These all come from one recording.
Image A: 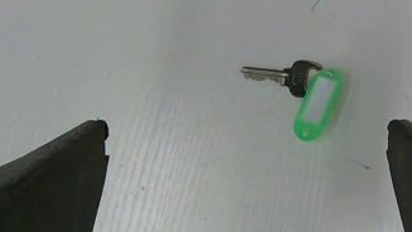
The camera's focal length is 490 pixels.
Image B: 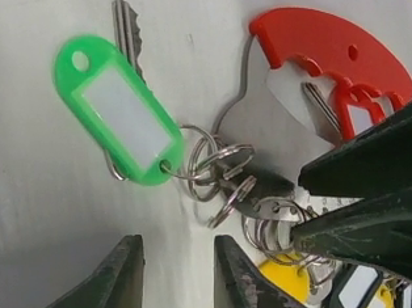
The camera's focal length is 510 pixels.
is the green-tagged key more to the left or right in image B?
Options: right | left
left
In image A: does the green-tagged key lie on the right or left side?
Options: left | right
right
